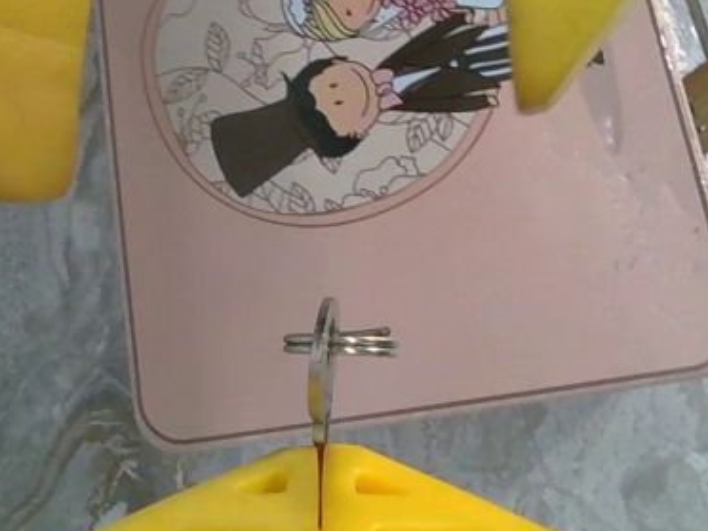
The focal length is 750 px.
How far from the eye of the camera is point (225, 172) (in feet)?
0.77

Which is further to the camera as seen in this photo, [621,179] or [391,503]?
[621,179]

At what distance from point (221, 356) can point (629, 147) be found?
0.441ft

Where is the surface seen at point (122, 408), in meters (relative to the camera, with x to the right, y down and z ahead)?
(-0.100, 0.062, 0.322)

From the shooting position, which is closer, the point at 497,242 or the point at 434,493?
the point at 434,493

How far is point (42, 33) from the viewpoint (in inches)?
3.29

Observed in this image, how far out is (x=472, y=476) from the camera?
296 millimetres

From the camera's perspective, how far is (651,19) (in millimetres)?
219

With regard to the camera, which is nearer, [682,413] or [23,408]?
[682,413]

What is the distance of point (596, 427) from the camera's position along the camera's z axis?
0.29 metres

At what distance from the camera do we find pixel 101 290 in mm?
330

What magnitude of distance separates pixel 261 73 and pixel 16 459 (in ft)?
0.69

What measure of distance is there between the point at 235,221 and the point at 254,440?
0.219 ft

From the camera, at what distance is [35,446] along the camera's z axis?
0.33 m

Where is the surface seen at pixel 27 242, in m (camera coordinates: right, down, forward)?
(-0.152, -0.011, 0.339)

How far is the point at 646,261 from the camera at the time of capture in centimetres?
21.1

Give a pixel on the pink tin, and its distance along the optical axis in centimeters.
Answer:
(585, 269), 21.4 centimeters

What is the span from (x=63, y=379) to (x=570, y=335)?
224 millimetres

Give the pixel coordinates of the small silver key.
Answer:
(318, 393)
